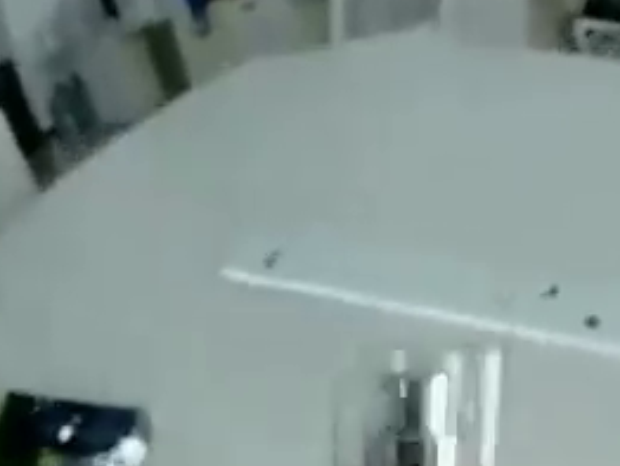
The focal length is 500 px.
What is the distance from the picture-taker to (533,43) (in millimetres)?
1917

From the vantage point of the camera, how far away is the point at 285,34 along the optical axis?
242.0 cm

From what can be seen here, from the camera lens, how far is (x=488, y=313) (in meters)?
0.279

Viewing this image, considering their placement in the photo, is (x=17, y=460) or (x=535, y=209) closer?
(x=17, y=460)

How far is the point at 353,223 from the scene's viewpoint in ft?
1.275

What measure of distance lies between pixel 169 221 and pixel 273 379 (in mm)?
248

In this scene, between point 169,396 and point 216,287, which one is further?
point 216,287

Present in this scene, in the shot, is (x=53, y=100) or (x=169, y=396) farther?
(x=53, y=100)

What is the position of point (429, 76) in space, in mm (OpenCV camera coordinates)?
(155, -220, 660)

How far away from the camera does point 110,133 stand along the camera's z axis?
11.146 ft

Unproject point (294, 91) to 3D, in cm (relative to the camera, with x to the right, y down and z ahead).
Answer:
(-2.8, -20.9, 72.3)

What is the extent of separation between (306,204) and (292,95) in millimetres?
324

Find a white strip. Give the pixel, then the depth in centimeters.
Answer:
[436,294], 30.2 centimeters

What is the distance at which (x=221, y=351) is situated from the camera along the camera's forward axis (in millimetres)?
307

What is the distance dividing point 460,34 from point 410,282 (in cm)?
189.9

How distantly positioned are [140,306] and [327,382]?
0.585 feet

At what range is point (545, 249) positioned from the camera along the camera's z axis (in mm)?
313

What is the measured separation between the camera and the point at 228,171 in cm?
53.4
